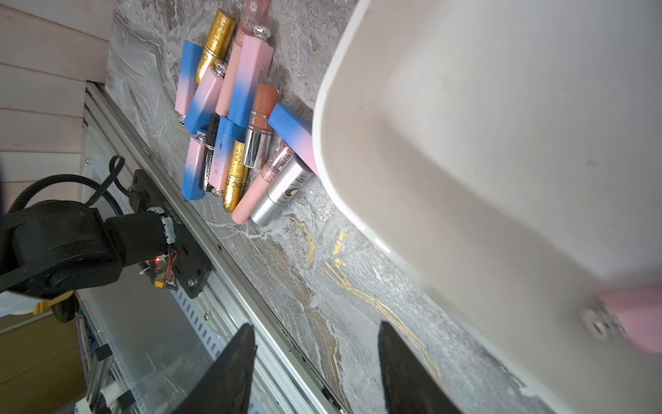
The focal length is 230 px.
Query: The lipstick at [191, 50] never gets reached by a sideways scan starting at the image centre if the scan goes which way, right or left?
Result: right
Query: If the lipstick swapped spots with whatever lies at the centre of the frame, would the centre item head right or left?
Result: left
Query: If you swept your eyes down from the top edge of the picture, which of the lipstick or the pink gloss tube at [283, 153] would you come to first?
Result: the lipstick
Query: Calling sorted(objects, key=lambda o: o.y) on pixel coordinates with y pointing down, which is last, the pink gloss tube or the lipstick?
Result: the pink gloss tube
